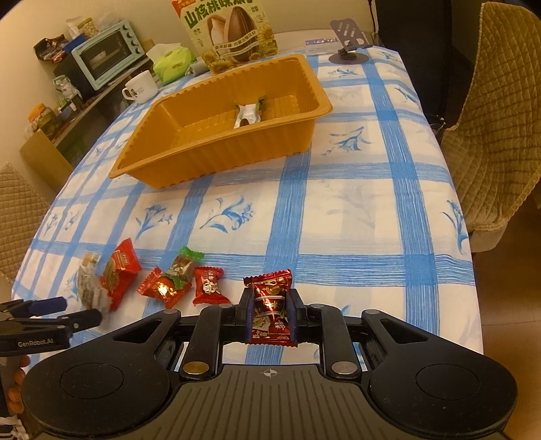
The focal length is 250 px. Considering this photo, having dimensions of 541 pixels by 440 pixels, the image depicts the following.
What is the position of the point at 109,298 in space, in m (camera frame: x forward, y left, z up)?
(0.217, 0.166, -0.066)

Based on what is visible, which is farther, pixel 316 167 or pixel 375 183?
pixel 316 167

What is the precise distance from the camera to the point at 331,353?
0.207 ft

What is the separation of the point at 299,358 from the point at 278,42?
0.816m

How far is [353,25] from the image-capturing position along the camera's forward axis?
1.190 feet

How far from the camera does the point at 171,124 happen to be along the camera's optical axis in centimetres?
39.7

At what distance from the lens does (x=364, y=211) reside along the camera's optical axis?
22.1cm

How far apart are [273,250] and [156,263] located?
0.131 metres

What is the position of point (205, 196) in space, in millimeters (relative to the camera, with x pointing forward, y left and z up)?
(287, 75, 44)

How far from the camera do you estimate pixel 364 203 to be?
0.225 m

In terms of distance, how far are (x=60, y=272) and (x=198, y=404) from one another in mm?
418

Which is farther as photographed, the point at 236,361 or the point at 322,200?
the point at 322,200

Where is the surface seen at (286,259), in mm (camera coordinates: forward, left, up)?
(216, -15, -22)

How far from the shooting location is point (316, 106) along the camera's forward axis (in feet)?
0.788

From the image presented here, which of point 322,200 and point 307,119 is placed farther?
point 322,200

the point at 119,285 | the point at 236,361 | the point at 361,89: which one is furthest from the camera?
the point at 361,89

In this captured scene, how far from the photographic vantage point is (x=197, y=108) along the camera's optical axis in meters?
0.388

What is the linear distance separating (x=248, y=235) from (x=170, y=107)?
1.016ft

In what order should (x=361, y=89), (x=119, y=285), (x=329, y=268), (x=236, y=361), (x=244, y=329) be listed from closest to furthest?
(x=244, y=329) → (x=236, y=361) → (x=329, y=268) → (x=119, y=285) → (x=361, y=89)

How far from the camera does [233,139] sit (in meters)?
0.251

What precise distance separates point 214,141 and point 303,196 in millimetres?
106

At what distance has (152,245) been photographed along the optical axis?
27.1 cm

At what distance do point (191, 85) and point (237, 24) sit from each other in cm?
26.7
